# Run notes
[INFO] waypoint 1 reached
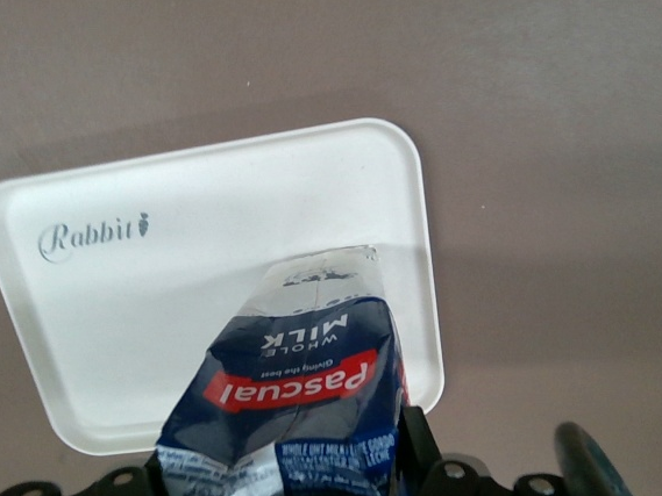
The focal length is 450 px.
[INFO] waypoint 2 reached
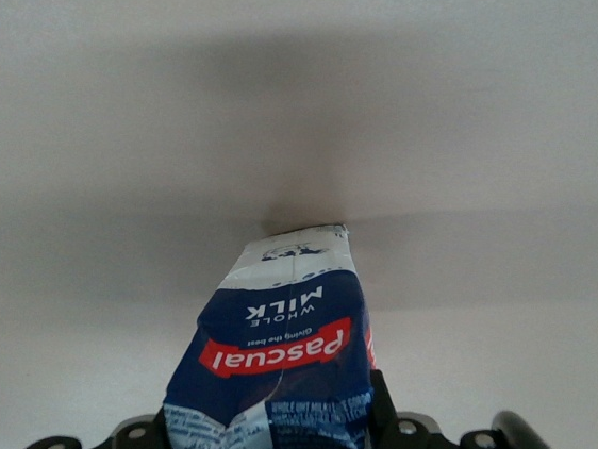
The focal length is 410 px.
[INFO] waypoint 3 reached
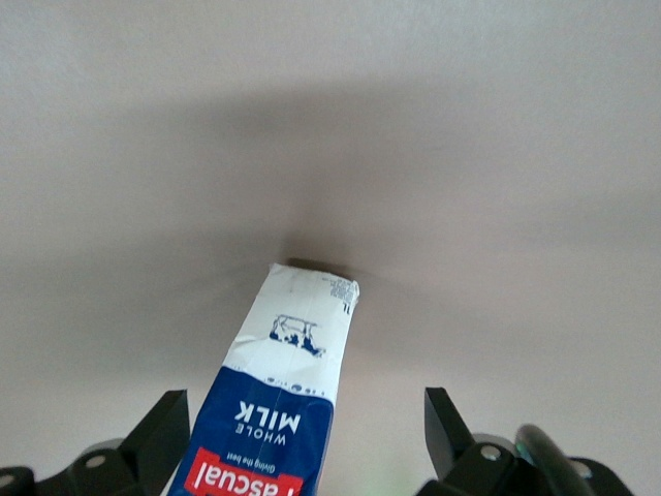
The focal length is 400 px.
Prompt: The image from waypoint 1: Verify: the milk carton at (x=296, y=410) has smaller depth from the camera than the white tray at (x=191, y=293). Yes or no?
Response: Yes

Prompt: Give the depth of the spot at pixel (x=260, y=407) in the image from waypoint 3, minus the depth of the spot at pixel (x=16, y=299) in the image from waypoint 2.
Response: -19.9 cm

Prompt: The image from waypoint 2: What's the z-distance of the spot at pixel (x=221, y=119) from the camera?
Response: 27.1 cm

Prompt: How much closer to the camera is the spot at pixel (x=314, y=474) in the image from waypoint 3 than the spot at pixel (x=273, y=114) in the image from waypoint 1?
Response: 12.7 cm

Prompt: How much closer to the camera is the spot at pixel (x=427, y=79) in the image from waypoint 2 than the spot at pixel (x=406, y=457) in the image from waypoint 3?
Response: 19.1 cm

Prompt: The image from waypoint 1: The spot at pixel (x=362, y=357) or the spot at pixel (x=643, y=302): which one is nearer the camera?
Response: The spot at pixel (x=362, y=357)

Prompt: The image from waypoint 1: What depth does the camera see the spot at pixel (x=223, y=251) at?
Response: 30.3 cm

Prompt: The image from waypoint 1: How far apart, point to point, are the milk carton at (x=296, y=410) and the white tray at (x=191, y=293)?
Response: 21.8 cm

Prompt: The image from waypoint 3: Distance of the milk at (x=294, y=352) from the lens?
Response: 21.8 cm

